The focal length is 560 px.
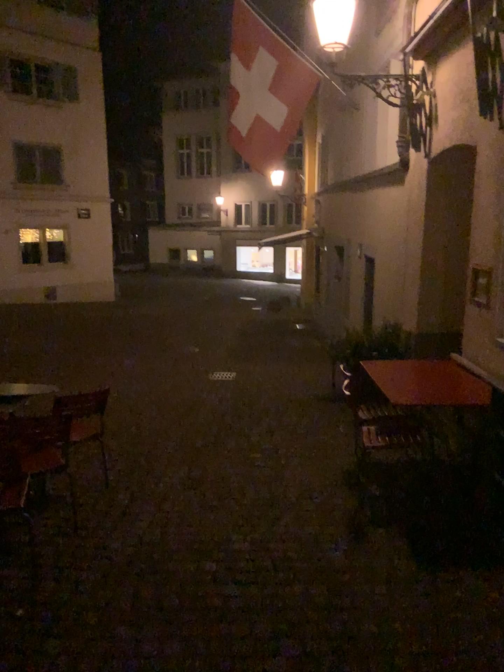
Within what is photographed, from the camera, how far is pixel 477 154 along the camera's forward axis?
14.3 feet

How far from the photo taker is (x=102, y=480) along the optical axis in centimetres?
410

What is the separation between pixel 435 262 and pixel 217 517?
2.90 m

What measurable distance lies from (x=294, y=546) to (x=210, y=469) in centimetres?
134

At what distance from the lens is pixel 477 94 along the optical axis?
3.94 meters

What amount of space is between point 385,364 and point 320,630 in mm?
2501

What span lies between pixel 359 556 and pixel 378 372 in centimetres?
173

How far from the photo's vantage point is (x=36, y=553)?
3.00 meters

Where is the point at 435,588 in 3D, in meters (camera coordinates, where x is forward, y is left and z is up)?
(2.66, -0.88, -1.24)

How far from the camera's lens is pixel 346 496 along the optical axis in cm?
374

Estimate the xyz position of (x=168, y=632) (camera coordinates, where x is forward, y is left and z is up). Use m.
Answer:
(2.37, 0.35, -1.29)

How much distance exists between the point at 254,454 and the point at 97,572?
1959 millimetres

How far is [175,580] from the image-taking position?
9.14 ft

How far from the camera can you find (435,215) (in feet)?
15.9

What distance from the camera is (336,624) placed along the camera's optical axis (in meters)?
2.40

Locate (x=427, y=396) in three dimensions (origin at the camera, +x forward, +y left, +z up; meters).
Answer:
(3.84, -1.22, -0.47)

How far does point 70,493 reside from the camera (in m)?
3.84
